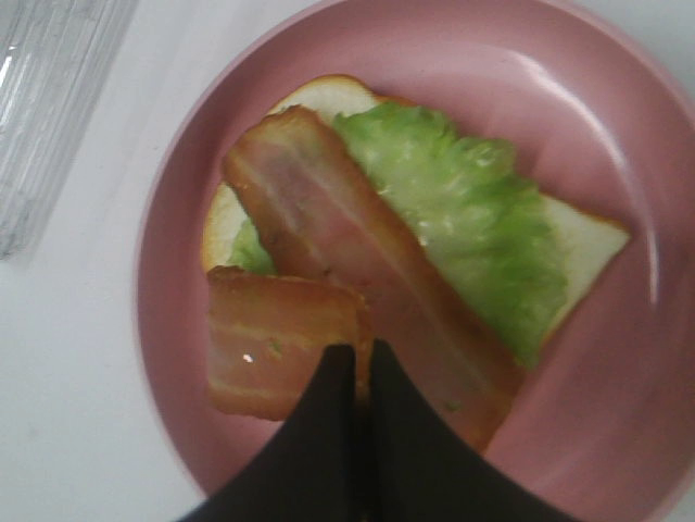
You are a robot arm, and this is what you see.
In this image, the depth of the surface at (320, 506) is roughly 64 mm.
In this image, the depth of the surface at (116, 290) is roughly 244 mm.
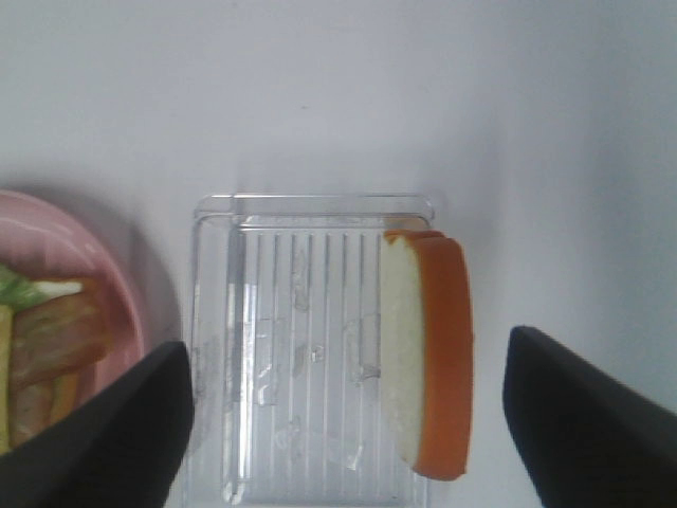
In this image, the depth of the surface at (13, 161) is roughly 349 mm.
In this image, the depth of the surface at (515, 35) is roughly 333 mm.
